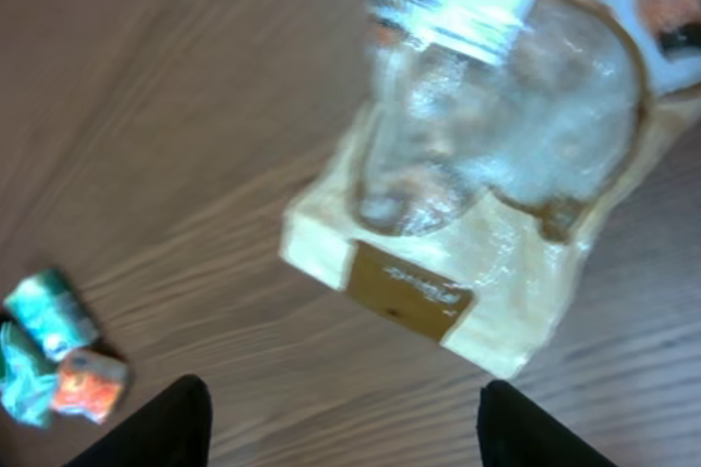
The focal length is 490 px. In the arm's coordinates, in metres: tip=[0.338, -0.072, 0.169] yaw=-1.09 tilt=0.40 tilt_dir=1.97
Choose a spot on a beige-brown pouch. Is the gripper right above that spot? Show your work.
Beige-brown pouch: at (446, 220)
Spot straight below the gripper: (480, 180)
Offset right in the picture ≈ -0.014 m
Offset up in the picture ≈ -0.022 m
Picture right, in the arm's axes = (cos(yaw), sin(yaw)) = (cos(-1.09), sin(-1.09)) = (0.462, -0.887)
Picture up, in the arm's axes = (-sin(yaw), cos(yaw)) = (0.887, 0.462)
Move = offset right × picture right + offset up × picture up = -0.014 × (0.462, -0.887) + (-0.022) × (0.887, 0.462) = (-0.026, 0.002) m
Target = tip + move = (0.338, -0.072) + (-0.026, 0.002) = (0.312, -0.070) m
Length of the move = √((-0.026)² + 0.002²) = 0.026 m
Lined up (within 0.02 m)? 0.026 ≥ 0.02, so no
